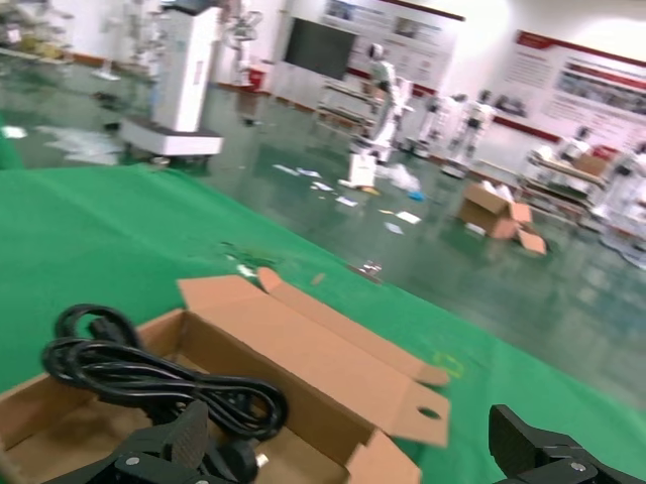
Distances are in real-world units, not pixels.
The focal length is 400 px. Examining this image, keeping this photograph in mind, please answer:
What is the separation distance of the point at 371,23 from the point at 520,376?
612.3cm

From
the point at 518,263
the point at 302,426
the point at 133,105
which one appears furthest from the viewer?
the point at 133,105

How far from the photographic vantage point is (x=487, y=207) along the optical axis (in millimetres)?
3842

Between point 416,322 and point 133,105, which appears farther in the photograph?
point 133,105

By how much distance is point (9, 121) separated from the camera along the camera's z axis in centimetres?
283.3

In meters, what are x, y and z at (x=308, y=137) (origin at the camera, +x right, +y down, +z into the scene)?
(-0.231, -1.475, 5.448)

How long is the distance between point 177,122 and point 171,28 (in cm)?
65.6

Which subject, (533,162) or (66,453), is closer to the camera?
(66,453)

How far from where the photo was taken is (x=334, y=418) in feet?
1.15

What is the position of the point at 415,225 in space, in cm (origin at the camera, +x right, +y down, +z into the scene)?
(84.0, -18.0, 369.1)

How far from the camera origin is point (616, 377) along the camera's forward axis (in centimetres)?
234.2

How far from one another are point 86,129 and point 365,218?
2437 millimetres

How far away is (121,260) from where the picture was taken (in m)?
0.54

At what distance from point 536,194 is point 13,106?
5.72 meters

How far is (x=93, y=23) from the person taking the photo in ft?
15.20

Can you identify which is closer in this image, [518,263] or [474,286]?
[474,286]

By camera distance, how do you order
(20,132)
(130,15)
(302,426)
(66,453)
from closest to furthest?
(66,453) → (302,426) → (20,132) → (130,15)

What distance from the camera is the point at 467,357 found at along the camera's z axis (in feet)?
1.92

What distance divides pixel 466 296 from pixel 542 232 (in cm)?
264.6

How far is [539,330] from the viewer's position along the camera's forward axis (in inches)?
102.34

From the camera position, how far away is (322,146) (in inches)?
207.06

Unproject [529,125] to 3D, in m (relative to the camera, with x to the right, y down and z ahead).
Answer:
(2.764, -1.615, 5.311)

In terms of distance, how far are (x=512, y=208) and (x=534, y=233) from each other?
0.83 m
